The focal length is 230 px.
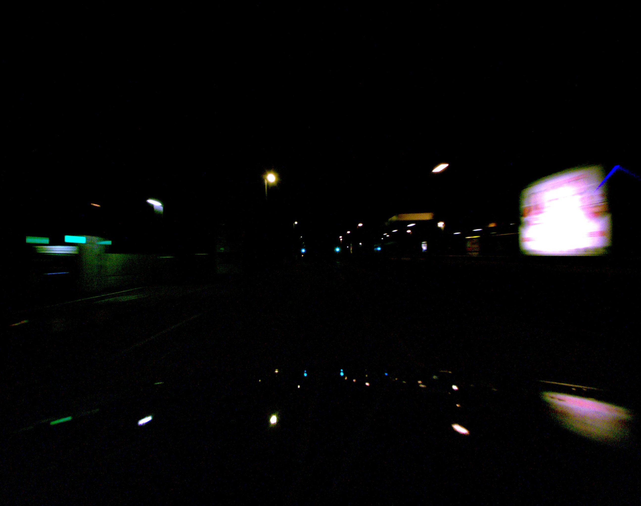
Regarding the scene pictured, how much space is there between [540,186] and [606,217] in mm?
1348

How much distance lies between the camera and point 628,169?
1064 inches

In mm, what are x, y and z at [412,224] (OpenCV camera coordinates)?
(6122, -2089, 15263)

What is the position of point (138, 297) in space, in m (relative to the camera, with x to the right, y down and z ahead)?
(-6.91, 1.59, 8.48)

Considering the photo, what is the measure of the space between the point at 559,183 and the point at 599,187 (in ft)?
2.09

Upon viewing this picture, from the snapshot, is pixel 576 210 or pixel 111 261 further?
pixel 111 261

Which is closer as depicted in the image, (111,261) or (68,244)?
(68,244)

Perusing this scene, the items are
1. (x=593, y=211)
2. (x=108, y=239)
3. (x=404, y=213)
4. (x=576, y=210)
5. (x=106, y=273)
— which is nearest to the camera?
(x=593, y=211)

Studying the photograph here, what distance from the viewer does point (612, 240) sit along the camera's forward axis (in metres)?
3.78

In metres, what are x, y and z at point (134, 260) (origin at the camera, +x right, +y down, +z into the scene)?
(-9.42, 0.25, 11.34)

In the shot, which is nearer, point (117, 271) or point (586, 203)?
point (586, 203)

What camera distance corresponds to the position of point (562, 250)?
4.46 m

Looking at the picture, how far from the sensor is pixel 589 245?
4.01 metres

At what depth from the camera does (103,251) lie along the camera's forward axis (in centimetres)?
857

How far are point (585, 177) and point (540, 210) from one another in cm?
95

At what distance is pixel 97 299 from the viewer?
8.33 m

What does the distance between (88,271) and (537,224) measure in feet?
45.9

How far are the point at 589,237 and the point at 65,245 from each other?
14.4 metres

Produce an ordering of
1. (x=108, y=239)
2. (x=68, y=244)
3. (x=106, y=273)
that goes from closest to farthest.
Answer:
1. (x=68, y=244)
2. (x=106, y=273)
3. (x=108, y=239)

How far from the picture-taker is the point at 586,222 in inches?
159

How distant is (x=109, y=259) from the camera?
34.2ft

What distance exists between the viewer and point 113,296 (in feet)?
29.1

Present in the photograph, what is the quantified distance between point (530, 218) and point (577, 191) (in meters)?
0.95
